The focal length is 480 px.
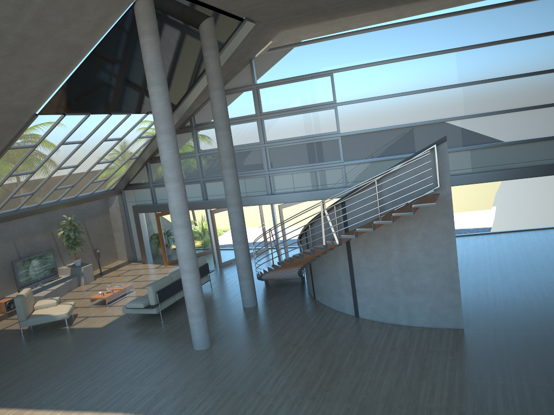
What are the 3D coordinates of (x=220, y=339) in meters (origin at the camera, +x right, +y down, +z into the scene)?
(-1.20, 2.80, 10.20)

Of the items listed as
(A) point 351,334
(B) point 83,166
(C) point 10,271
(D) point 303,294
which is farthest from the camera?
(C) point 10,271

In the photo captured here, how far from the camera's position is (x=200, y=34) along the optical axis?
11052 millimetres

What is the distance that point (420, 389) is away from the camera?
7217mm

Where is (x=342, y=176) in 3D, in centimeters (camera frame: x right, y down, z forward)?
(200, -93, 1461)

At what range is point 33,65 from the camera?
8.76 m

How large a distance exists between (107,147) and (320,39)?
7.00 m

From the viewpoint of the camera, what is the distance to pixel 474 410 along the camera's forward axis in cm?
654

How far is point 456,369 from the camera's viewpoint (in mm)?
7638

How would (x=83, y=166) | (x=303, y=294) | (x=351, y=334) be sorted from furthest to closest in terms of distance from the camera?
(x=83, y=166)
(x=303, y=294)
(x=351, y=334)

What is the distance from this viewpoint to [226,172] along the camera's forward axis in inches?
450

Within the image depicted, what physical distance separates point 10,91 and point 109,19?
2.31 meters

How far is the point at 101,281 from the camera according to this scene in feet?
54.7

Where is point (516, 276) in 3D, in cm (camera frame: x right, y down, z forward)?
(569, 164, 1140)

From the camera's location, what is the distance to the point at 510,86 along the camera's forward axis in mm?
13115

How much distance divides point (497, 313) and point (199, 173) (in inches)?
410

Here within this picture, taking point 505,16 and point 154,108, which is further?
point 505,16

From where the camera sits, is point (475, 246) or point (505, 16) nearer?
point (505, 16)

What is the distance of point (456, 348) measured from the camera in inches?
327

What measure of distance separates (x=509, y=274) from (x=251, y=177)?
805 cm

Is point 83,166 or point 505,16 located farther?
point 83,166

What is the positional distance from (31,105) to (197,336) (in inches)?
230

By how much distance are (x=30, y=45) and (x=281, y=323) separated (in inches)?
286
